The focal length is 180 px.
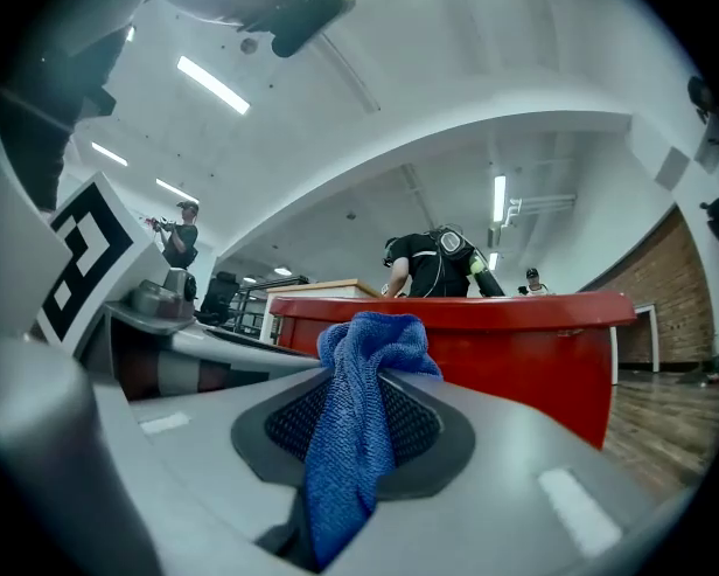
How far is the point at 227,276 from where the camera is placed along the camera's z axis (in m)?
2.440

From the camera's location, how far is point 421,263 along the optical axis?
1030 mm

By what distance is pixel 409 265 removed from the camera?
109.5 cm

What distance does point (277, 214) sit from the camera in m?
2.493

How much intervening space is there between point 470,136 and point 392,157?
2.412ft

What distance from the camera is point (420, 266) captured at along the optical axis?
3.371ft

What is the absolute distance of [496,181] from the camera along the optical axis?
78.96 inches

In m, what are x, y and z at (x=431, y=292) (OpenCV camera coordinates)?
(0.388, 0.026, 0.913)

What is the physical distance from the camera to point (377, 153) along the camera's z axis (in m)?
1.463

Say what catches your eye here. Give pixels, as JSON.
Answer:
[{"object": "cloth", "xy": [369, 386]}]

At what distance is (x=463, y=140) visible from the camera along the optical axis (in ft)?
3.663

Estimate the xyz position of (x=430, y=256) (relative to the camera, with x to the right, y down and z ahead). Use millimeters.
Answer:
(421, -187, 999)
